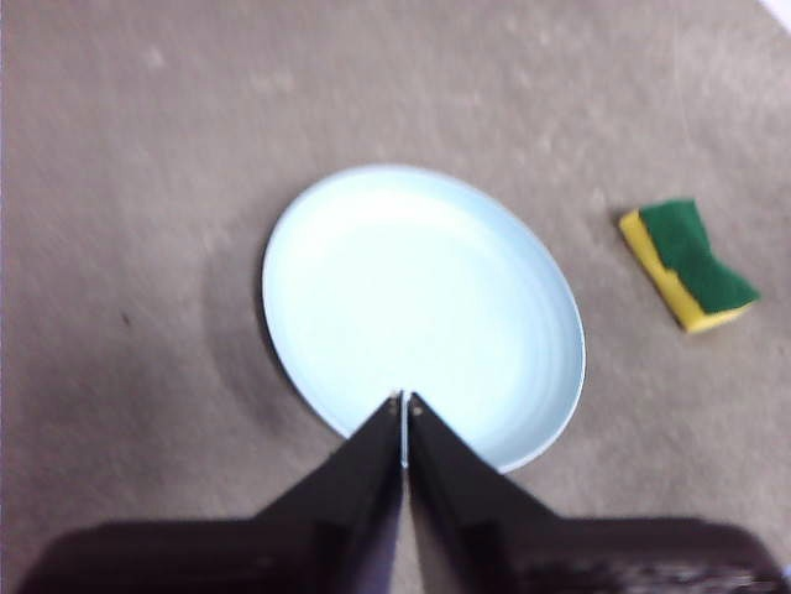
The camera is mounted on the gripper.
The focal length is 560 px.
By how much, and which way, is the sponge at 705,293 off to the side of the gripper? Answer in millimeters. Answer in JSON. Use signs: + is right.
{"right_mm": 220}

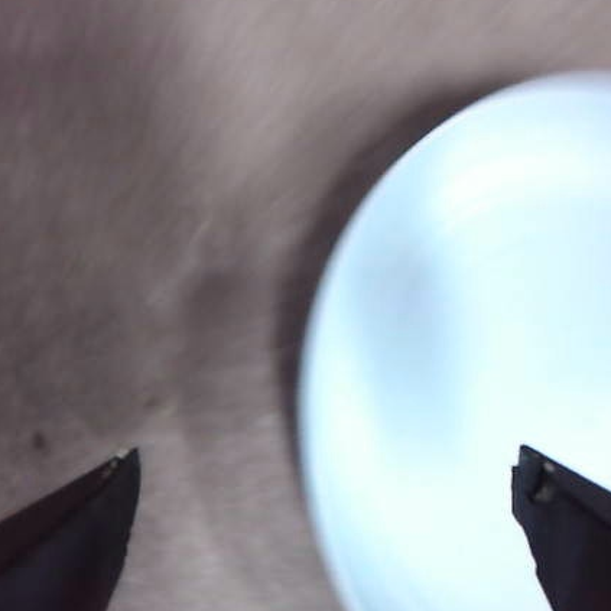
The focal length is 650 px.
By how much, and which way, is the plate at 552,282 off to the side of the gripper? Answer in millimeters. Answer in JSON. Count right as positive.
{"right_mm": 72}

